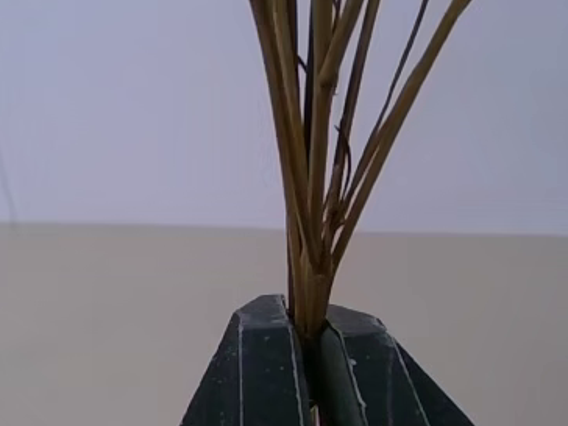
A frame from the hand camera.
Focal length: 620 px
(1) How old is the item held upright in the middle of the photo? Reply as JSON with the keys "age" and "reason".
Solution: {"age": null, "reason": "A photo can't show how old it is."}
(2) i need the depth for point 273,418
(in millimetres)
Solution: 64
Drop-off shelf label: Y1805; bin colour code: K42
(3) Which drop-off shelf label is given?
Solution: The drop-off shelf label is Y1805.
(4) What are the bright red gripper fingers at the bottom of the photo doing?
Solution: They're black, not red, and gripping something.
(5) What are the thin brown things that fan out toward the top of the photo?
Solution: Dry plant stems
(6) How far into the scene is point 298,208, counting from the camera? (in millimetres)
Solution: 84
